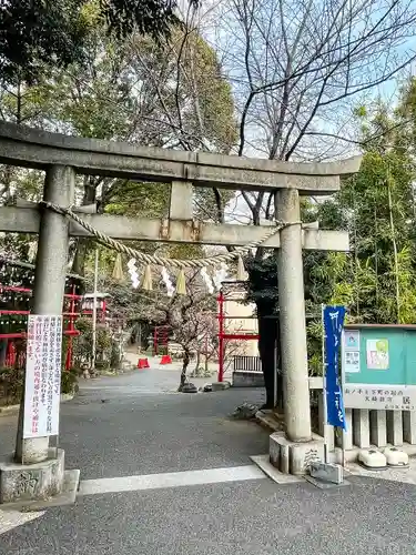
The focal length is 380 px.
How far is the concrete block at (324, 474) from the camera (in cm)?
421.1
